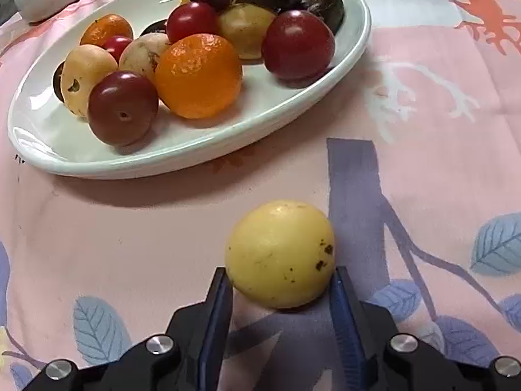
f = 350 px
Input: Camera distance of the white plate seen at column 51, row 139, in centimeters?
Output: It's about 19.1 cm away.
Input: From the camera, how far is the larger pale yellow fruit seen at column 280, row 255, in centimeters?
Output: The larger pale yellow fruit seen at column 280, row 255 sits about 10.4 cm away.
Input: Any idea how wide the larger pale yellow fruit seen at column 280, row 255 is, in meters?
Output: roughly 0.037 m
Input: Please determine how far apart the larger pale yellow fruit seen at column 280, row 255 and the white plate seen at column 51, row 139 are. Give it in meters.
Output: My estimate is 0.180 m.
